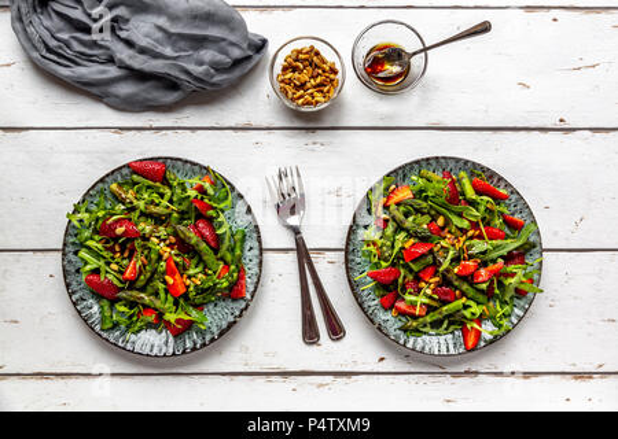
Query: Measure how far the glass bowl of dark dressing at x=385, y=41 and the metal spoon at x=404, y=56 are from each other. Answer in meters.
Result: about 0.034 meters
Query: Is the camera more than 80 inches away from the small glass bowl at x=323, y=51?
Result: no
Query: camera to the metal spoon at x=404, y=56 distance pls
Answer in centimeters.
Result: about 90.7 centimeters
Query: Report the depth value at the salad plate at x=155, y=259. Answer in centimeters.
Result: about 87.2 centimeters
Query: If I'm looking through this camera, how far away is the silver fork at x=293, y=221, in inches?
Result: about 36.0 inches
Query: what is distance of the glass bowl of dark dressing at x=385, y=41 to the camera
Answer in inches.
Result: about 36.5 inches
